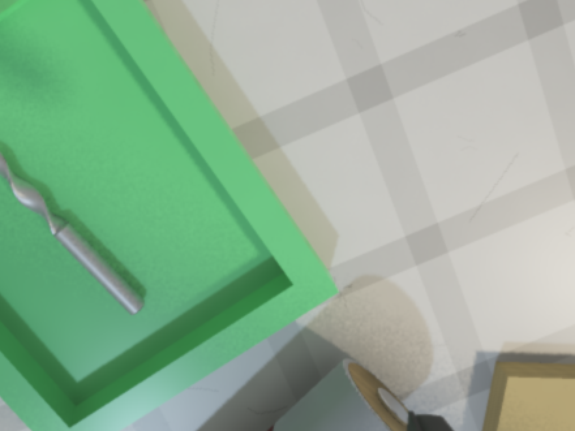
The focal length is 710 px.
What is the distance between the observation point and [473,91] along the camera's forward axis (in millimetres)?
171

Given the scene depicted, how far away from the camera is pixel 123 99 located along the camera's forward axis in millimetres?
159

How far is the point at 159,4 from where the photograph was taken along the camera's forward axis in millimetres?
156

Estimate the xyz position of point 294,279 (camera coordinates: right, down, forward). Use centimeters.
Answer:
(0.1, 1.5, 16.6)

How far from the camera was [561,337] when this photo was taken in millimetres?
194

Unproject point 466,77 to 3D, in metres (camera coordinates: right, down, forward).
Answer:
(0.042, -0.032, 0.170)

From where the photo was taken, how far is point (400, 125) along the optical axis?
17.1cm

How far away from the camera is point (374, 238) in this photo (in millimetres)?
179

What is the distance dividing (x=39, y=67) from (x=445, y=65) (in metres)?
0.092

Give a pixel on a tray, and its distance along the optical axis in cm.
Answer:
(85, 172), 16.2 cm

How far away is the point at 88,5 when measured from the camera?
152 millimetres

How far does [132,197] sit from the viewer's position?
16.5 centimetres
